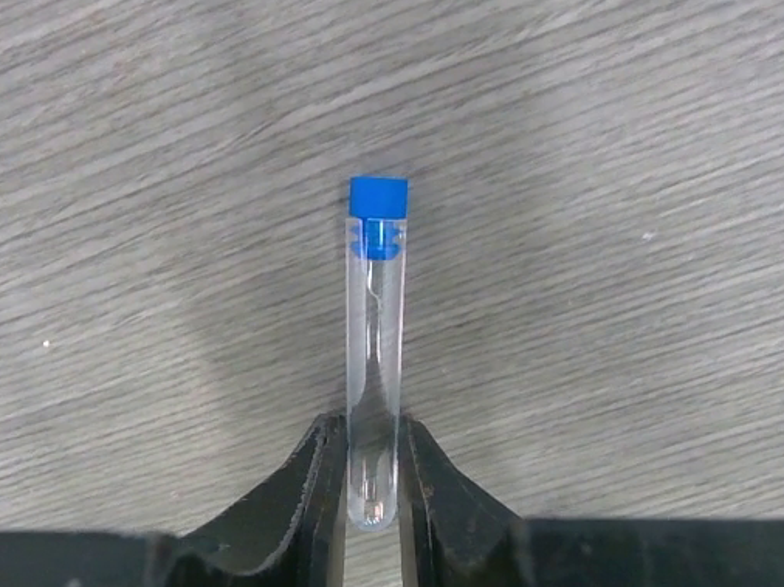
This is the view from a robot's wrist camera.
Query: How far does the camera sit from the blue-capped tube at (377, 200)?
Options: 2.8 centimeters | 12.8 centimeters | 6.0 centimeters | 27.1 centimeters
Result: 12.8 centimeters
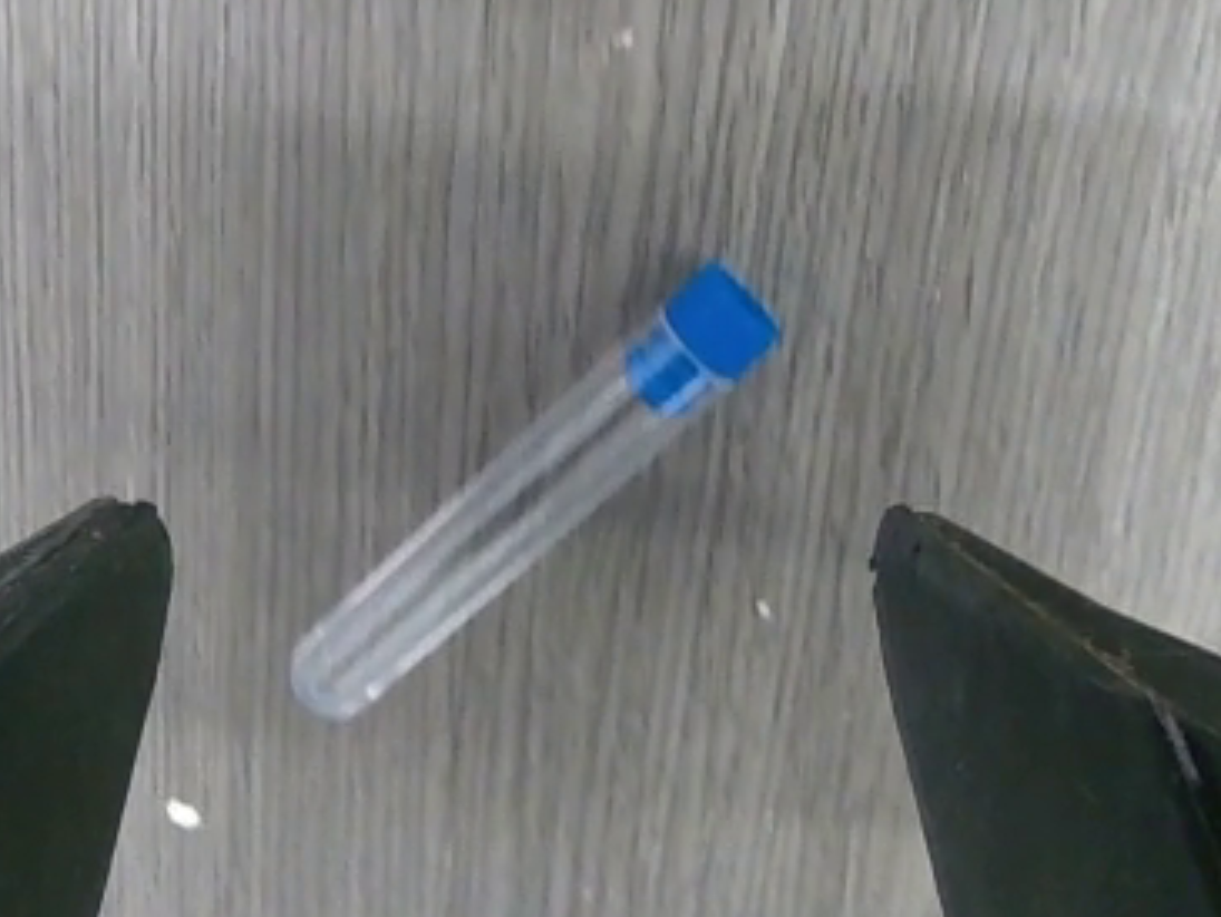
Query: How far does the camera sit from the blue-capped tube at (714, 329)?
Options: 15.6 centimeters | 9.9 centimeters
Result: 15.6 centimeters
